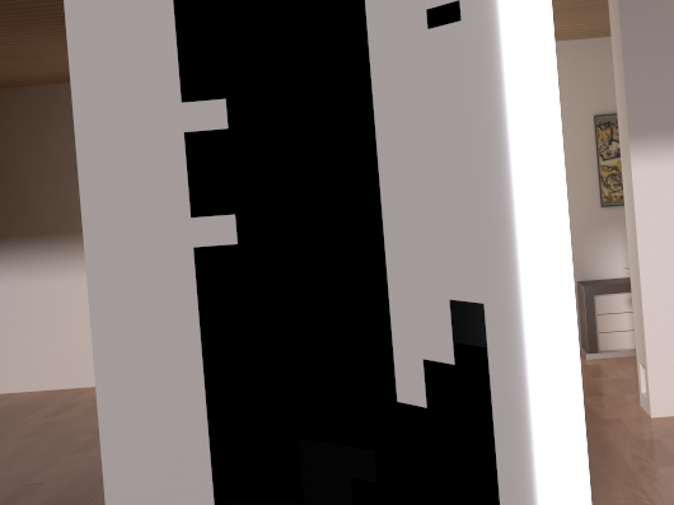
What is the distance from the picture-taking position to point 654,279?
22.2ft

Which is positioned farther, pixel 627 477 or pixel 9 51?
pixel 9 51

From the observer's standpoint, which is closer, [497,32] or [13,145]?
[497,32]

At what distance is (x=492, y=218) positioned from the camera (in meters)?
3.44

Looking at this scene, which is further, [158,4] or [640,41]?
[640,41]

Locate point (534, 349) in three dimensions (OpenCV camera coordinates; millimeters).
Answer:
(608, 297, 3452)

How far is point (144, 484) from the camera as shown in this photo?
142 inches

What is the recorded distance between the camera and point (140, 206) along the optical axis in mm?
3554

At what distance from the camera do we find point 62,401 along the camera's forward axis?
31.4 ft

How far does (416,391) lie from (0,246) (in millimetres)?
7490

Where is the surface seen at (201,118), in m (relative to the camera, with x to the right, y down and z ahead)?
(-0.42, -0.42, 3.52)

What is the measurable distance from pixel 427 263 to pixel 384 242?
0.49 feet

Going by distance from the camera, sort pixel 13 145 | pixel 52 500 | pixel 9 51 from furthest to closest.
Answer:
pixel 13 145, pixel 9 51, pixel 52 500

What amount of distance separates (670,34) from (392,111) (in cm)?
383

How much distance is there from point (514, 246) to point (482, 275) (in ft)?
0.44

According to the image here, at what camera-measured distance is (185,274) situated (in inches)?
140

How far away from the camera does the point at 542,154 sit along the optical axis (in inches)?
135

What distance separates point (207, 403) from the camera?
357 centimetres

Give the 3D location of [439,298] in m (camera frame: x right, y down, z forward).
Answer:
(0.32, 0.14, 3.47)

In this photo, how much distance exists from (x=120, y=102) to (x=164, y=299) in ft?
2.06

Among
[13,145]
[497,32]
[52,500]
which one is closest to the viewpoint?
[497,32]

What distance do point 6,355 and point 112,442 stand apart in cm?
705

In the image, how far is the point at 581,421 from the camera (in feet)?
11.4
